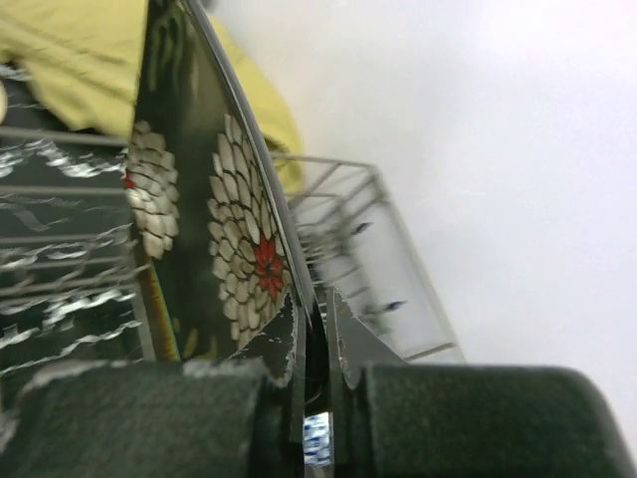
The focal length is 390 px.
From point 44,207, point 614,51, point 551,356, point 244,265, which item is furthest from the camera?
point 44,207

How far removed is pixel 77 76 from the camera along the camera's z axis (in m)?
0.455

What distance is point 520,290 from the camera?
369 millimetres

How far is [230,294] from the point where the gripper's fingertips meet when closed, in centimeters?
8.0

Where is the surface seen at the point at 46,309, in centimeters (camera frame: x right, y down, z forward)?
(-25.0, 6.0, 34.9)

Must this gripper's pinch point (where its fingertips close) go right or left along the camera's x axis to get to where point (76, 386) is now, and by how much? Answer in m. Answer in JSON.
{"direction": "left", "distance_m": 0.019}

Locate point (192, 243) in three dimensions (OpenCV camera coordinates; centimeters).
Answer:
(-8.0, 0.0, 24.1)

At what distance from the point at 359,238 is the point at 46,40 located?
0.433 metres

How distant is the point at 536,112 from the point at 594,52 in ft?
0.182

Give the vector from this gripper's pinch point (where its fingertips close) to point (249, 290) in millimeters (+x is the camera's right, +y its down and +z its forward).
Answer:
(-34, 4, 42)

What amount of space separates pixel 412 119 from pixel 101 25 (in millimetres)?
400

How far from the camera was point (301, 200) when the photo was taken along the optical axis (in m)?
0.568

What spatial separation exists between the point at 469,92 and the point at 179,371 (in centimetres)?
40.2

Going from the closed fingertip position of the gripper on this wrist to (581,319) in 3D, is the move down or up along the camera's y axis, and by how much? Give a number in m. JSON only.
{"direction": "down", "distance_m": 0.047}

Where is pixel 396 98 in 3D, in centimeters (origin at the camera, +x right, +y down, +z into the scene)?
(8.2, -16.0, 42.8)

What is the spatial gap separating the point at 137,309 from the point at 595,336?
42.8 cm

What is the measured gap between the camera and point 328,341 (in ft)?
0.310

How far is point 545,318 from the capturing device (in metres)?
0.356

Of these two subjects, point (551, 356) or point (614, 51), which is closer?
point (614, 51)

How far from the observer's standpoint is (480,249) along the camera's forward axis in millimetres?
389

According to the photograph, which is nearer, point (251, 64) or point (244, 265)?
point (244, 265)

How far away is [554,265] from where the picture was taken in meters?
0.344

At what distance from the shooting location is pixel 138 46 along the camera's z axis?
1.586 ft

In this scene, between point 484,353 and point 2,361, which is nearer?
point 2,361

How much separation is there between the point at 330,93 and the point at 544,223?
0.295 m

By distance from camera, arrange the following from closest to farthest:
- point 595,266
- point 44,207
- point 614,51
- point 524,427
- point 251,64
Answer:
point 524,427 → point 614,51 → point 595,266 → point 44,207 → point 251,64

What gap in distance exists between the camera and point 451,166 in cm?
39.7
